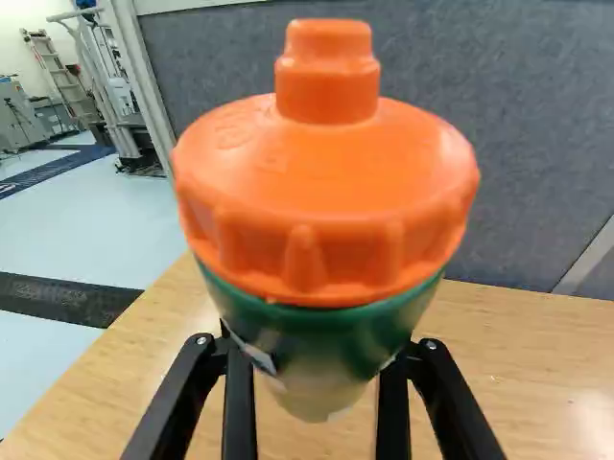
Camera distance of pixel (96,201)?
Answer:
2.273m
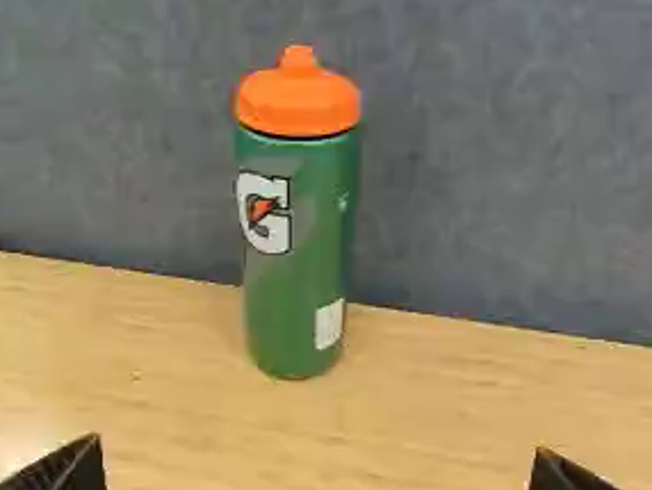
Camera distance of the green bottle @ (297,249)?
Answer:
0.332m
